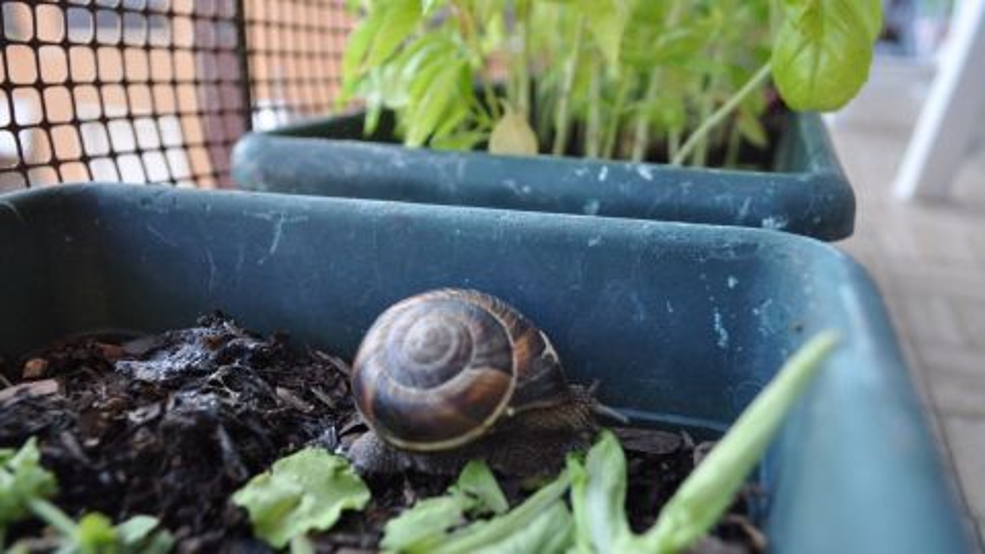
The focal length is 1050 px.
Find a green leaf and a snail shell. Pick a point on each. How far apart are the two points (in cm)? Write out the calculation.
Green leaf: at (300, 495), depth ≈ 20.1 cm
Snail shell: at (452, 370), depth ≈ 20.6 cm
Difference in the image plane ≈ 3.7 cm
Depth difference = 20.6 - 20.1 = 0.5 cm
Distance = √(difference in the image plane² + depth difference²) = √(3.7² + 0.5²) = 3.7 cm
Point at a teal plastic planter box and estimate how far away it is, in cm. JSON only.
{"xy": [559, 181], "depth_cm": 27.3}
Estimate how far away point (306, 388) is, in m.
0.235
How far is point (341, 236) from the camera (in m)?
0.245
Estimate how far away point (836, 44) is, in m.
0.249
